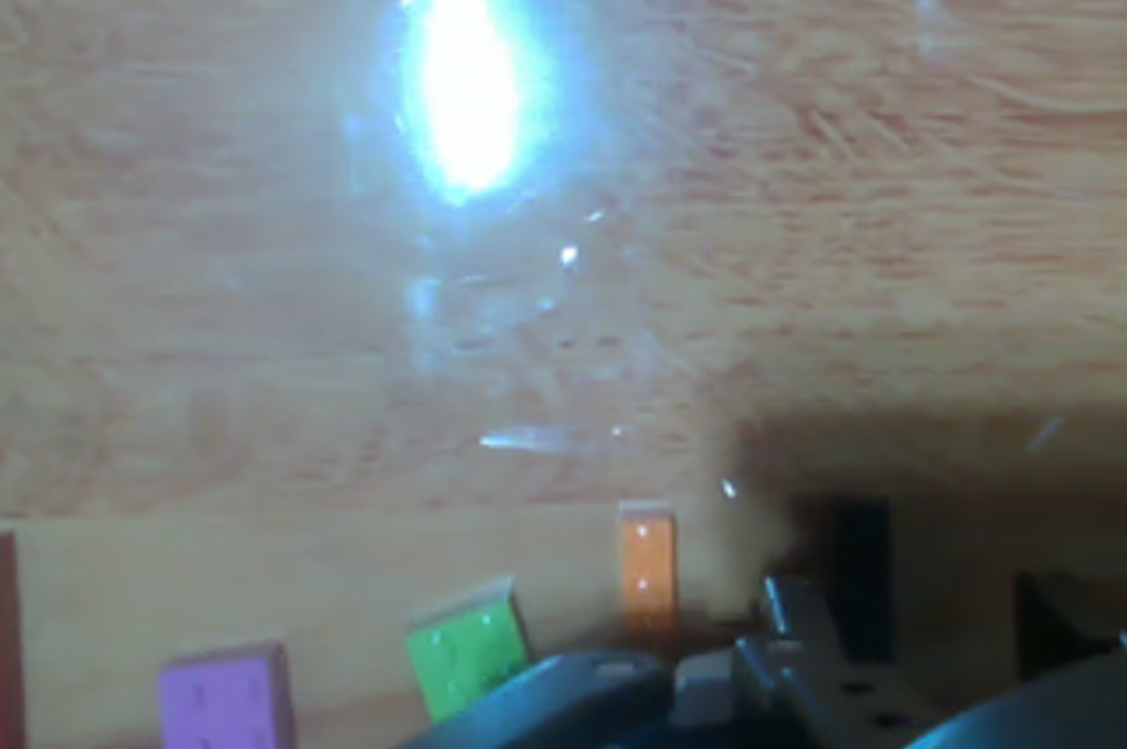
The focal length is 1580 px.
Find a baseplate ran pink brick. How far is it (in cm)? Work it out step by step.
Pixel: (222, 691)
Opposite edges: (164, 719), (289, 704)
Size in pixels = sqrt((289 - 164)^2 + (719 - 704)^2) = 126 px
Real size: about 1.8 cm
Distance from the camera = focal length * real size / size in pixels = 1580 * 1.8 / 126 = 22.6 cm
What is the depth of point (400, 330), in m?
0.243
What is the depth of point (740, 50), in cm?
24.4
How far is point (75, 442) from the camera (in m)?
0.242
